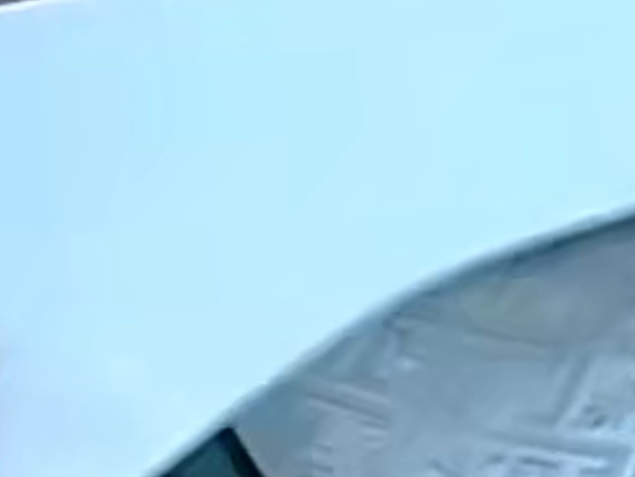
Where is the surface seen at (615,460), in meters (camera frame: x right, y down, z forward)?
(0.082, 0.061, 0.429)

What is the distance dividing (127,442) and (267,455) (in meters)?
0.049

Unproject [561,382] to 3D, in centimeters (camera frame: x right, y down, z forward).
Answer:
(7.1, 4.2, 45.2)

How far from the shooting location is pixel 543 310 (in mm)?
471

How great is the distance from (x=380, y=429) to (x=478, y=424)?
2.9 centimetres

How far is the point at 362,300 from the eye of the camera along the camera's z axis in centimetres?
47.5

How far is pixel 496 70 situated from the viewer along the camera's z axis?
1.709 ft

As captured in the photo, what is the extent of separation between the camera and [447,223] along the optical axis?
1.602 ft

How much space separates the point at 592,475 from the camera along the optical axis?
42.9 centimetres

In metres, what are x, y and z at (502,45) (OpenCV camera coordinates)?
(0.063, -0.066, 0.526)

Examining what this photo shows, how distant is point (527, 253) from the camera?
0.482m

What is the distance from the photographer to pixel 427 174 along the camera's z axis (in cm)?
50.0

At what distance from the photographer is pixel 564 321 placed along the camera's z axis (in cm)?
46.6

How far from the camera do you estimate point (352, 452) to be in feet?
1.489

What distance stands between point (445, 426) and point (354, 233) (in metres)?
0.071

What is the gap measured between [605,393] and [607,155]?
0.085 meters
